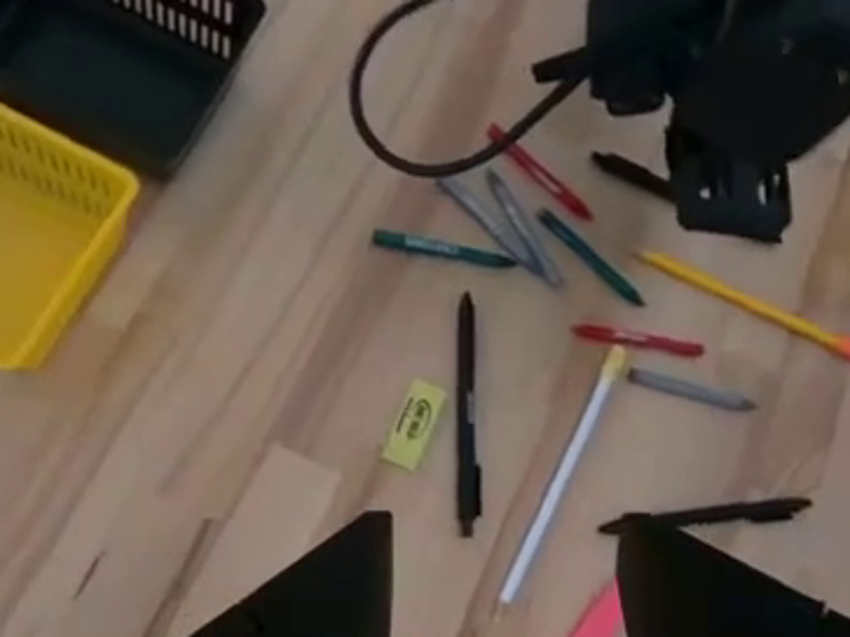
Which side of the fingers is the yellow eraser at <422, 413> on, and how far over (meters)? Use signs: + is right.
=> -0.027
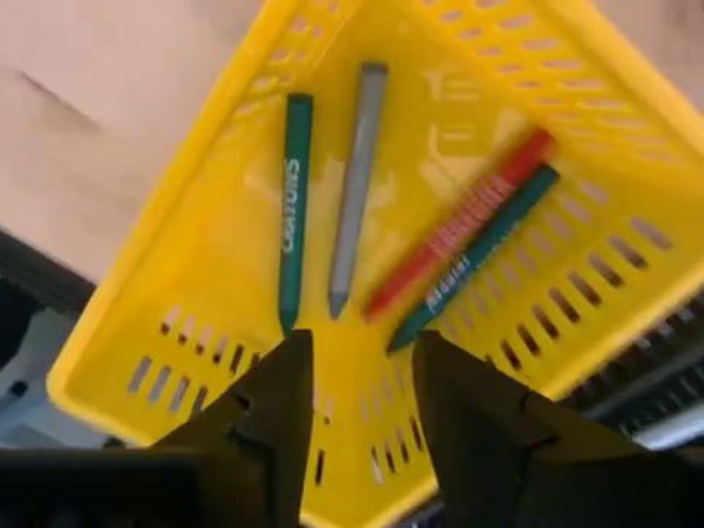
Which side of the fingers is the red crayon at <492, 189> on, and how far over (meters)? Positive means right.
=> 0.044
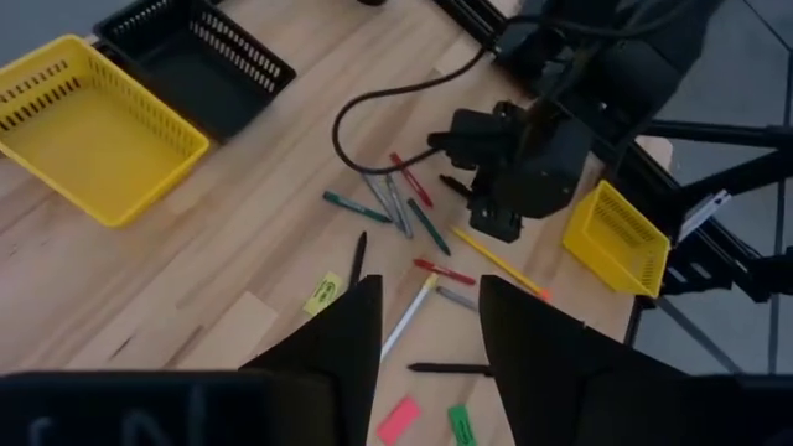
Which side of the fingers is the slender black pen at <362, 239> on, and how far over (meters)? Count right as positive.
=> -0.054
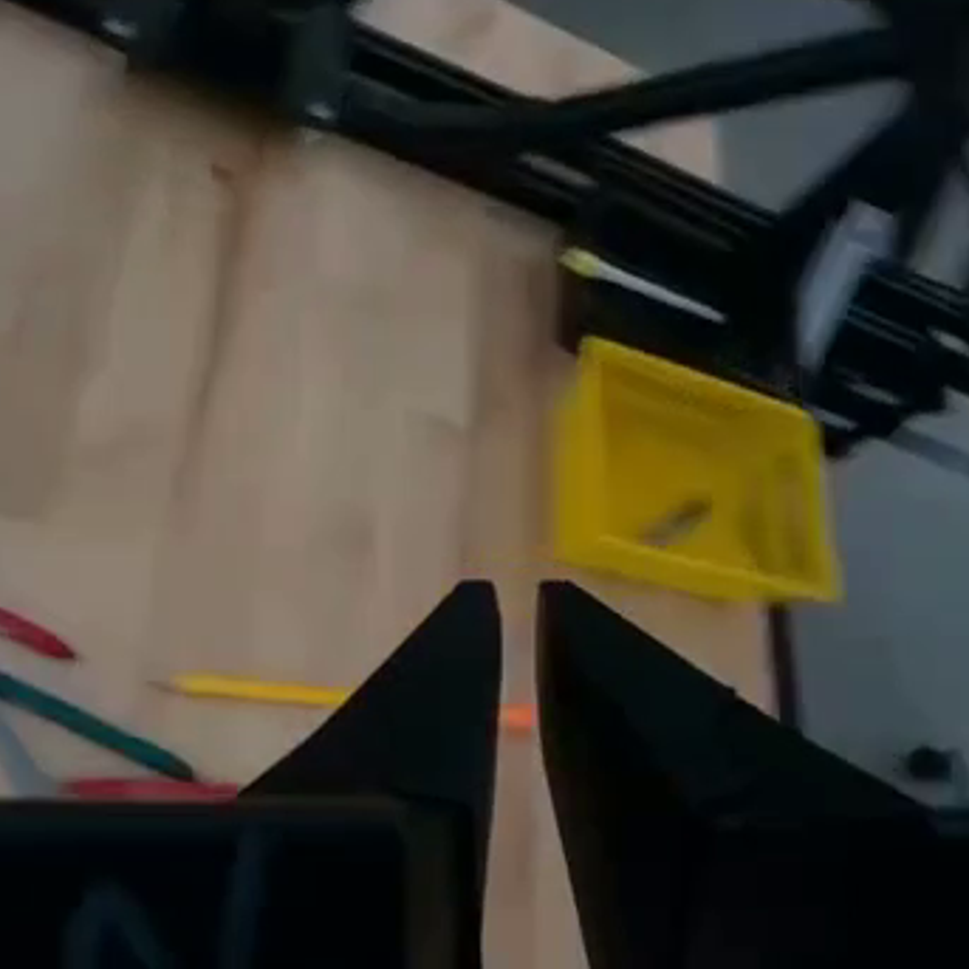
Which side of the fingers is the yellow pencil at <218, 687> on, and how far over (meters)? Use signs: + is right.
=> -0.102
